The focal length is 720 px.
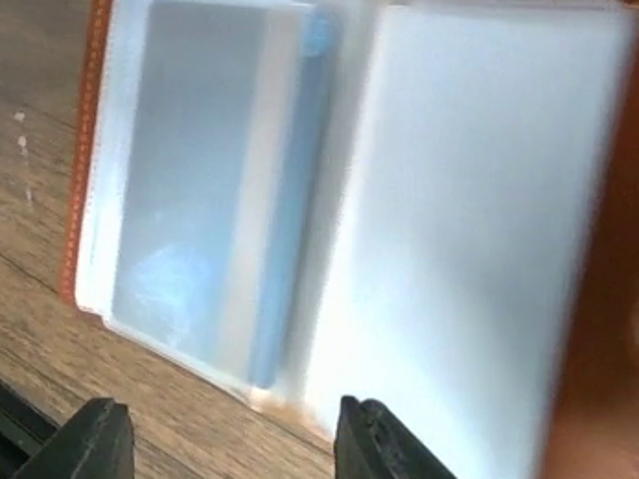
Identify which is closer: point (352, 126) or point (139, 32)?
point (352, 126)

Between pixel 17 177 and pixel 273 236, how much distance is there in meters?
0.110

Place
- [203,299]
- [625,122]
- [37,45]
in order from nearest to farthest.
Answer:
[625,122] → [203,299] → [37,45]

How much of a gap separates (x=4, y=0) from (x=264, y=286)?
0.138 metres

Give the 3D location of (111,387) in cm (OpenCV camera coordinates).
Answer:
(-6.2, 4.4, 21.1)

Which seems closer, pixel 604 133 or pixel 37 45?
pixel 604 133

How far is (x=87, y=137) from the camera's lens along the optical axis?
0.666 ft

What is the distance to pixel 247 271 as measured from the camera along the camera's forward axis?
0.167 metres

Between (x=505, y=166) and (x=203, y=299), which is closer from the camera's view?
(x=505, y=166)

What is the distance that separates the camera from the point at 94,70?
20.0 cm

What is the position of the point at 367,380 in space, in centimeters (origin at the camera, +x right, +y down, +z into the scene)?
(0.9, 2.8, 15.0)

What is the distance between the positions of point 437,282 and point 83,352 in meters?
0.124

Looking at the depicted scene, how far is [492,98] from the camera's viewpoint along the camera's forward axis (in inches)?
5.18

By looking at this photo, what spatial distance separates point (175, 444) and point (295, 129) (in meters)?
0.097

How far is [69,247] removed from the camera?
0.210 metres

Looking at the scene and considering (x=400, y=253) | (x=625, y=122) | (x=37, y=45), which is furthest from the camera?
(x=37, y=45)

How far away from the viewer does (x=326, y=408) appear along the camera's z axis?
0.156 meters

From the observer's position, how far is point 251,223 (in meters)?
0.165

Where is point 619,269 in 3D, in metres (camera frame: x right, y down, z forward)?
(0.048, 0.005, 0.125)

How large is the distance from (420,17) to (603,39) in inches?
1.32

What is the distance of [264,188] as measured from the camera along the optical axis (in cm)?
16.2

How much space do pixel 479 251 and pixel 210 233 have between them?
0.217 feet

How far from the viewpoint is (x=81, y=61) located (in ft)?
0.666
